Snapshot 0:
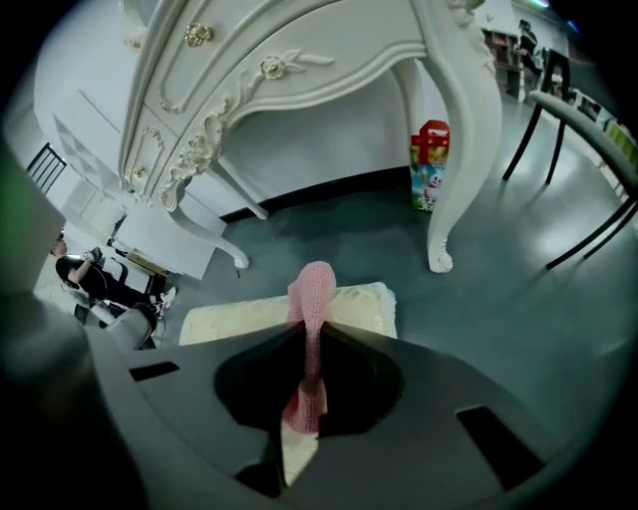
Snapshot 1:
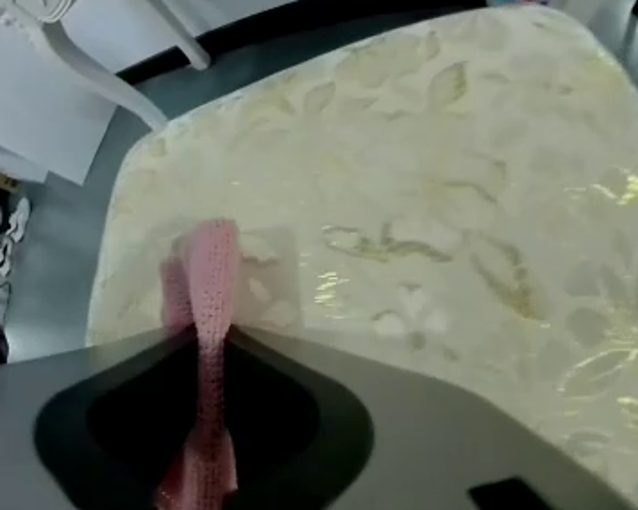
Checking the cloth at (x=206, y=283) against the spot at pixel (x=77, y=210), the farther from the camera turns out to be the spot at pixel (x=77, y=210).
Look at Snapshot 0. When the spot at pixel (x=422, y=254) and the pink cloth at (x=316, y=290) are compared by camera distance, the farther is the spot at pixel (x=422, y=254).
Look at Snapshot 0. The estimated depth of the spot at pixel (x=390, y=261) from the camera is 515 mm.
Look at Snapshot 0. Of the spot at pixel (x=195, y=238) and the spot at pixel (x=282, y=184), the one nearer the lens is the spot at pixel (x=195, y=238).
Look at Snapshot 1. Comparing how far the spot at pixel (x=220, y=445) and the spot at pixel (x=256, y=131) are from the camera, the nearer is the spot at pixel (x=220, y=445).
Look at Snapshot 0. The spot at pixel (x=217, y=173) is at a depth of 668 mm.
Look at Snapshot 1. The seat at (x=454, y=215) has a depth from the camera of 98 mm.
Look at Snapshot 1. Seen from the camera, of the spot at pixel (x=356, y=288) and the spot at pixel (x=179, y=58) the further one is the spot at pixel (x=179, y=58).
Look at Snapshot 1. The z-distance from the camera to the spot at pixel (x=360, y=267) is 103 mm.
